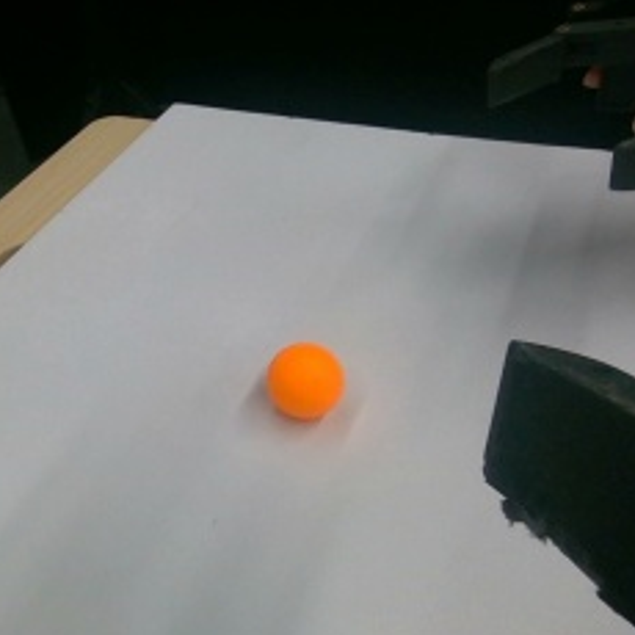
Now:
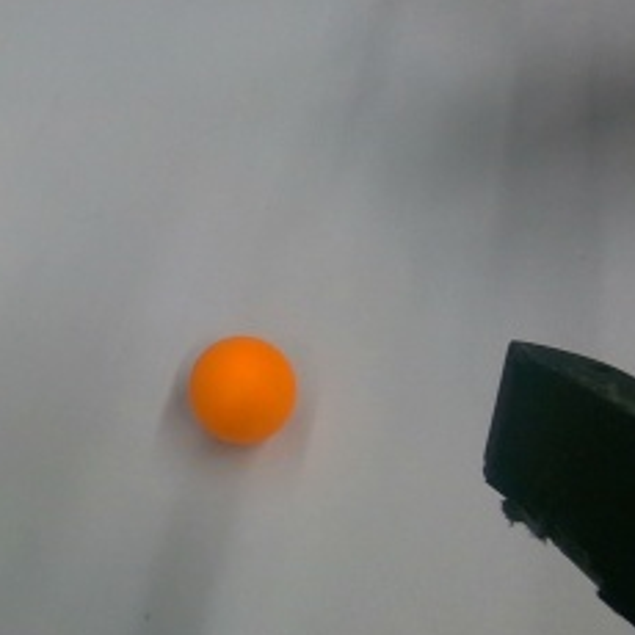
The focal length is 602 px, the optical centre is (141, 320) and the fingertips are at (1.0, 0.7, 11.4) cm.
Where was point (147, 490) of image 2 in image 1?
[225, 450]
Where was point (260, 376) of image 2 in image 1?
[318, 371]
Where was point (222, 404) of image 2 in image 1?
[288, 388]
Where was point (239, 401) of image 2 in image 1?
[301, 387]
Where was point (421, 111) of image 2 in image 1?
[460, 230]
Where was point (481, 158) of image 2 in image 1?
[502, 261]
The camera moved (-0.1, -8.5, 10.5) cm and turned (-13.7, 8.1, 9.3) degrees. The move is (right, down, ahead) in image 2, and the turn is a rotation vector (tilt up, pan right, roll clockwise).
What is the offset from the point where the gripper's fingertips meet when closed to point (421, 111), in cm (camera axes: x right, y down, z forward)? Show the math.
Same point in image 1: (460, 230)
Lens distortion: small
With the camera's turn undone = (460, 230) rotated by (13.7, -8.1, -9.3) degrees = (347, 40)
Parallax in x = 347 - 421 = -74 px
Pixels from centre = 347 - 141 = 206 px
Depth = (focal length * move right - pixels from centre * move ahead) / parallax = (602 * (-0.1) - 206 * 10.5) / (-74) = (-60.2 - 2163) / (-74) = -2223.2 / (-74) = 30.0 cm
Right of the camera: about 14.1 cm
Down from the camera: about -10.5 cm
Offset = (right, down, depth) - fingertips = (14.1, -10.5, 30.0) - (1.0, 0.7, 11.4) = (13.1, -11.2, 18.6) cm
Between the fingers? no
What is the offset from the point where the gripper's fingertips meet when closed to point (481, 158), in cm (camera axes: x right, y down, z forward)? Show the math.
Same point in image 1: (502, 261)
Lens distortion: small
With the camera's turn undone = (502, 261) rotated by (13.7, -8.1, -9.3) degrees = (388, 68)
Parallax in x = 388 - 481 = -93 px
Pixels from centre = 388 - 141 = 247 px
Depth = (focal length * move right - pixels from centre * move ahead) / parallax = (602 * (-0.1) - 247 * 10.5) / (-93) = (-60.2 - 2593.5) / (-93) = -2653.7 / (-93) = 28.5 cm
Right of the camera: about 16.3 cm
Down from the camera: about -7.8 cm
Offset = (right, down, depth) - fingertips = (16.3, -7.8, 28.5) - (1.0, 0.7, 11.4) = (15.3, -8.5, 17.1) cm
Between the fingers? no
